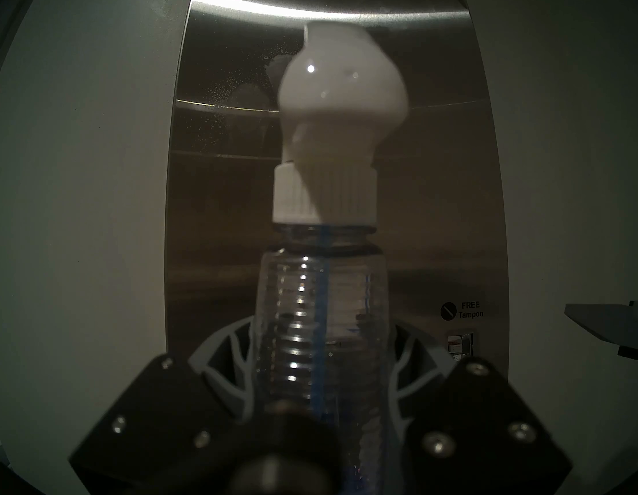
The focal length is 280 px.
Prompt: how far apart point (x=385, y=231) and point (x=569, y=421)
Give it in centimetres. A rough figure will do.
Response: 43 cm.

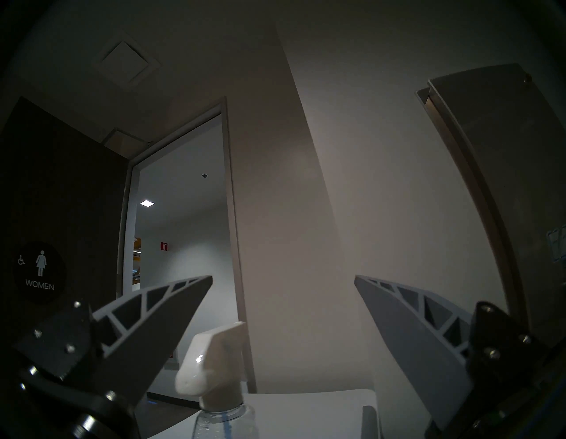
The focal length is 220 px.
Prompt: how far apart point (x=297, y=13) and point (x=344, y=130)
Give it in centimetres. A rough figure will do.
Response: 69 cm.

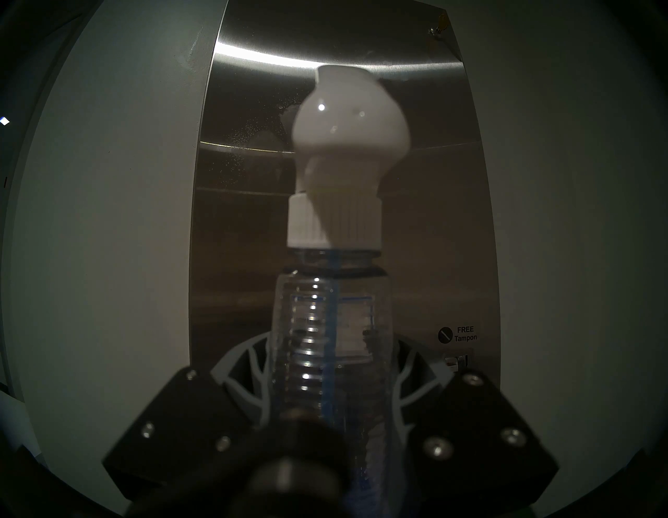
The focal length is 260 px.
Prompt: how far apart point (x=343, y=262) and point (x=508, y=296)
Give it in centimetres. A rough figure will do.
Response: 33 cm.

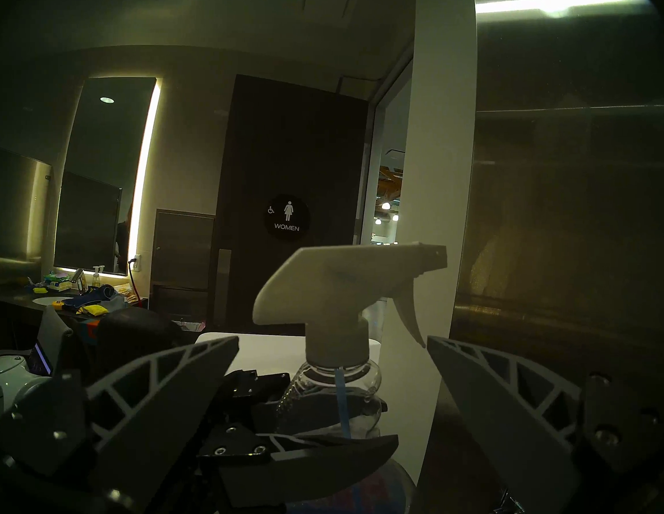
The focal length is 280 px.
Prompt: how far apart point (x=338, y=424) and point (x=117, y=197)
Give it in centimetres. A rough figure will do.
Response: 242 cm.

